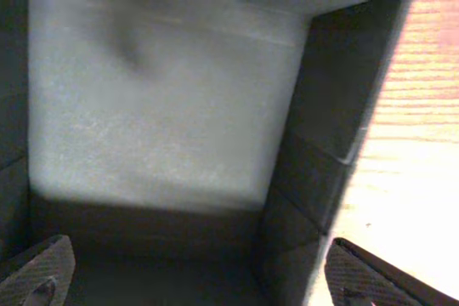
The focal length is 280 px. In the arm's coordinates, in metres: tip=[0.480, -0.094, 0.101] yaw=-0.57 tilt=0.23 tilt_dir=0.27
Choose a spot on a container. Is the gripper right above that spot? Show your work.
Container: pixel (162, 127)
Going straight down, the gripper lands at: (173, 158)
Error right in the picture ≈ -0.007 m
Error up in the picture ≈ 0.022 m
Picture right, in the arm's axes = (cos(yaw), sin(yaw)) = (cos(-0.57), sin(-0.57)) = (0.842, -0.540)
Picture up, in the arm's axes = (-sin(yaw), cos(yaw)) = (0.540, 0.842)
Move = error right × picture right + error up × picture up = -0.007 × (0.842, -0.540) + 0.022 × (0.540, 0.842) = (0.006, 0.022) m
Target = tip + move = (0.480, -0.094) + (0.006, 0.022) = (0.486, -0.072) m
Length of the move = √(0.006² + 0.022²) = 0.023 m
Lined up (within 0.02 m)? 0.023 ≥ 0.02, so no
